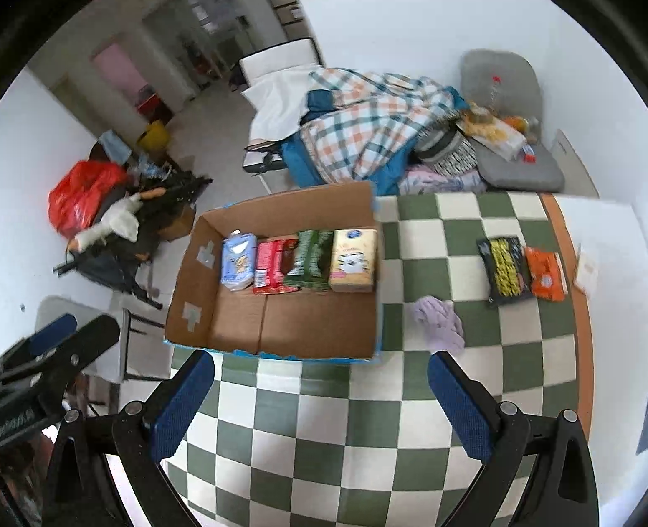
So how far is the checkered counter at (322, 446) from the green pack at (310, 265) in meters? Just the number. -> 0.289
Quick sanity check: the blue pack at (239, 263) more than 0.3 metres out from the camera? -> Yes
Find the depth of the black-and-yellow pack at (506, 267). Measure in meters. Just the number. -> 0.340
